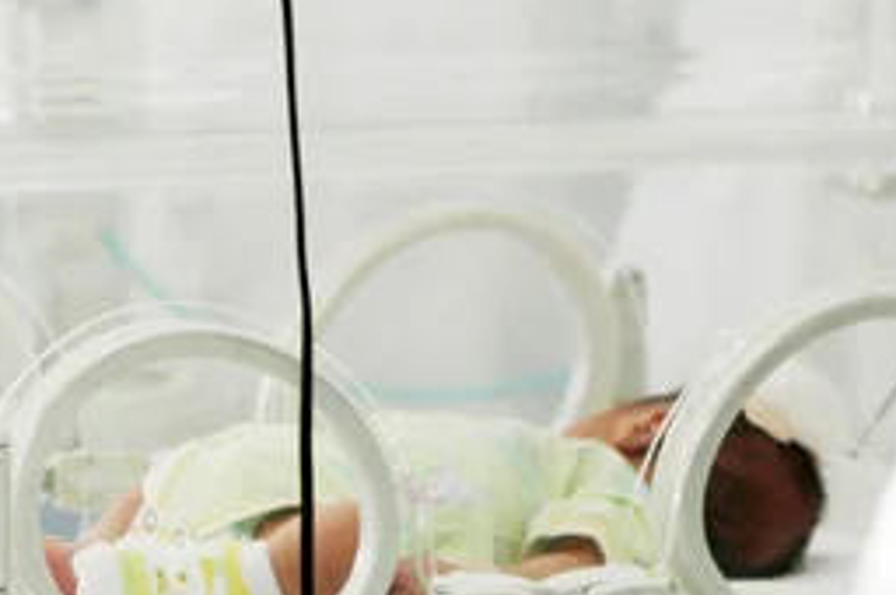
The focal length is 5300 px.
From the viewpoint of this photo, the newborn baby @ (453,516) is 2.42 m away.
